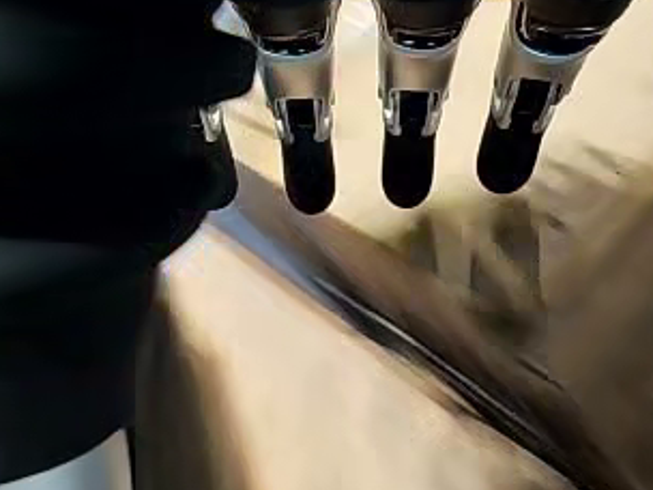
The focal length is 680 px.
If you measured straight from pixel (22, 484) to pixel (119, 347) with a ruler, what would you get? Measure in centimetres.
1.5 centimetres
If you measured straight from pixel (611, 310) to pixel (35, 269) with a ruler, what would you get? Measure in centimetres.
12.1 centimetres
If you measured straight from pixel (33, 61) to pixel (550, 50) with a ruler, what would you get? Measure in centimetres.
9.2 centimetres
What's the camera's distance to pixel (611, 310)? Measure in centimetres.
14.1 centimetres
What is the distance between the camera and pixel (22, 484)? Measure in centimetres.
6.3 centimetres
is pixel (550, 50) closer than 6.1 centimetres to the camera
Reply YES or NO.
NO
